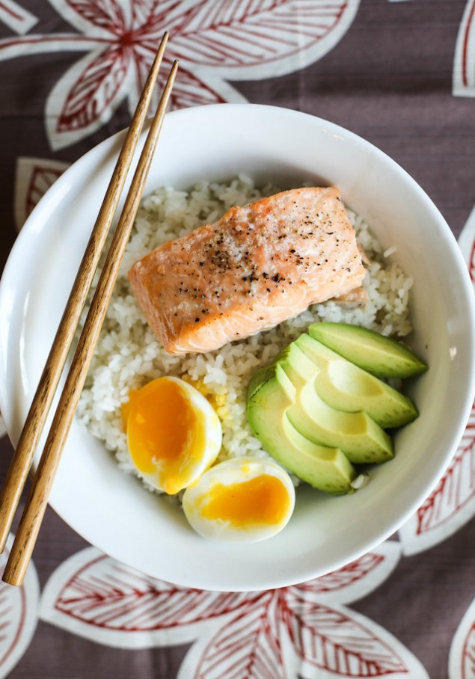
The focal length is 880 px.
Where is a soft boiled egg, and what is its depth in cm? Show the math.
Pixel: (170, 432)
Opposite edges: (160, 378), (181, 489)
Size in pixels = √((181 - 160)² + (489 - 378)²) = 113 px
Actual size ≈ 5.3 cm
Distance = focal length · actual size / size in pixels = 880 · 5.3 / 113 = 41.3 cm
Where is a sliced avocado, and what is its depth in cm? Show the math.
Pixel: (289, 439)
Opposite edges: (250, 381), (340, 494)
Size in pixels = √((340 - 250)² + (494 - 381)²) = 144 px
Actual size ≈ 6.7 cm
Distance = focal length · actual size / size in pixels = 880 · 6.7 / 144 = 40.9 cm
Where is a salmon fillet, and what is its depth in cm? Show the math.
Pixel: (249, 270)
Opposite edges: (143, 312), (352, 227)
Size in pixels = √((352 - 143)² + (312 - 227)²) = 226 px
Actual size ≈ 10.3 cm
Distance = focal length · actual size / size in pixels = 880 · 10.3 / 226 = 40.1 cm
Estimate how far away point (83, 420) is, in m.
0.432
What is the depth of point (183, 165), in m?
0.428
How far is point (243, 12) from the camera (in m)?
0.462
